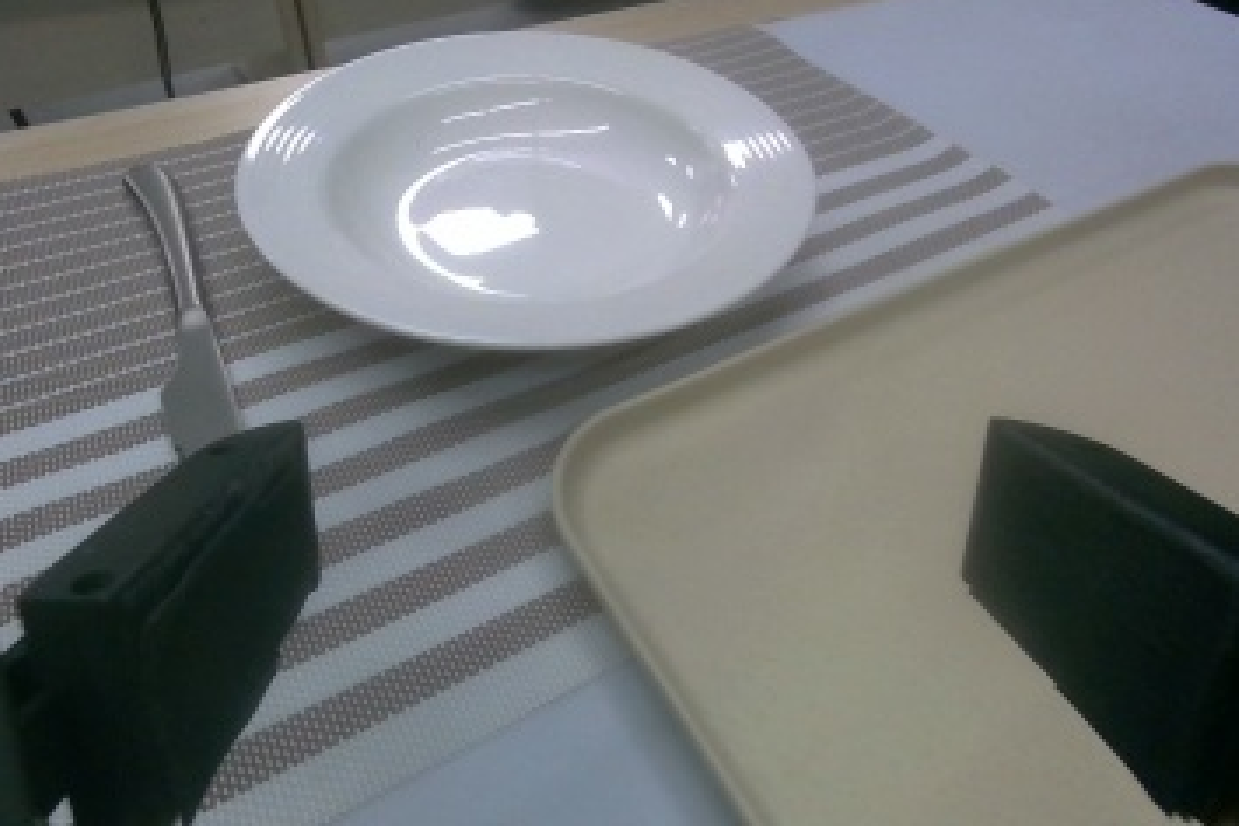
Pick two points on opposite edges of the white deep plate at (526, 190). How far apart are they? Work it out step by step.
Real size ≈ 20.3 cm
Opposite edges: (239, 190), (813, 190)
Size in the image = 813 - 239 = 574 px
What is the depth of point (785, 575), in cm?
20.8
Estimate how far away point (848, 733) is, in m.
0.181
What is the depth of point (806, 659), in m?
0.193
